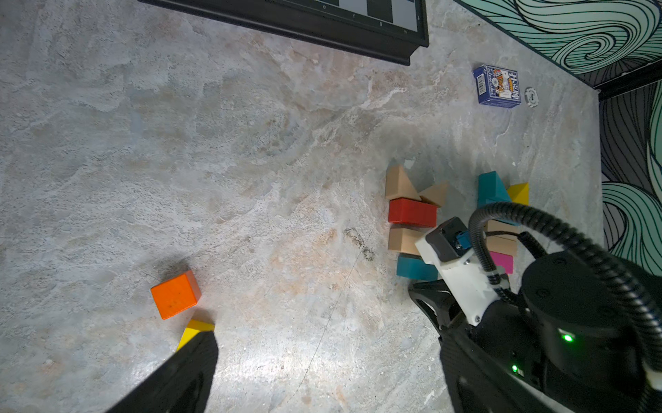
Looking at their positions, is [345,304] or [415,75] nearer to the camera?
[345,304]

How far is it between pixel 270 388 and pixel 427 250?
0.23 m

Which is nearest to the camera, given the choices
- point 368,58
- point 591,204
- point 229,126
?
point 229,126

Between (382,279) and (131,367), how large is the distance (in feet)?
0.92

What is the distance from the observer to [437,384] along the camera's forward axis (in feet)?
1.09

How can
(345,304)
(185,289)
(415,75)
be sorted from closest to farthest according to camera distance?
1. (185,289)
2. (345,304)
3. (415,75)

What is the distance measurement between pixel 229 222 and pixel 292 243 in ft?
0.24

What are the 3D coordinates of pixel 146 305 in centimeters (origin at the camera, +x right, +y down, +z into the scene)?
(-17.5, 8.6, 22.4)

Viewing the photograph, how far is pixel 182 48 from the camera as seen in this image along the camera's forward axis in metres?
0.26

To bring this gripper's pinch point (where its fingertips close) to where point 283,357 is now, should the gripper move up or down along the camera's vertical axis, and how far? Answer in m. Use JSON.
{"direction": "down", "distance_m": 0.106}

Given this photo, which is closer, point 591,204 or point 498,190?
point 498,190

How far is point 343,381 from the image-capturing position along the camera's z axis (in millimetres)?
285

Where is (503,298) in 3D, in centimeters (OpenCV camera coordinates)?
(17.8, 8.2, 23.3)

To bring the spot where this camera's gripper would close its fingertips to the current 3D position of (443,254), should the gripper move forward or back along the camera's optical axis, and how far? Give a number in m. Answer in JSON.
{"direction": "forward", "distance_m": 0.149}

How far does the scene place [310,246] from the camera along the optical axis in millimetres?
285

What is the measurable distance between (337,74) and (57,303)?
37.4cm

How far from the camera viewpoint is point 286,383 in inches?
10.32

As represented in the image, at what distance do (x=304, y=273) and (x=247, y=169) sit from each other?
0.13 meters

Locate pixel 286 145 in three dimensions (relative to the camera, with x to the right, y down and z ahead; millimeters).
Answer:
(-49, -75, 286)

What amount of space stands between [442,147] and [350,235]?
21.4cm

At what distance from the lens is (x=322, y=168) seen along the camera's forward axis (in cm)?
30.0

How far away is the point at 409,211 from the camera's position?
1.009 ft

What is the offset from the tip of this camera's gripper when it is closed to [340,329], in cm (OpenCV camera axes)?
(1.7, 8.9, 19.4)

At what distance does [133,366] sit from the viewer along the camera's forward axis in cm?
21.7

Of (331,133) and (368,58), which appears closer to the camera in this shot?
(331,133)

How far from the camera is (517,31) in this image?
49.0 centimetres

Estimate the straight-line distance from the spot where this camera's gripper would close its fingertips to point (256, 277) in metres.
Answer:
0.18
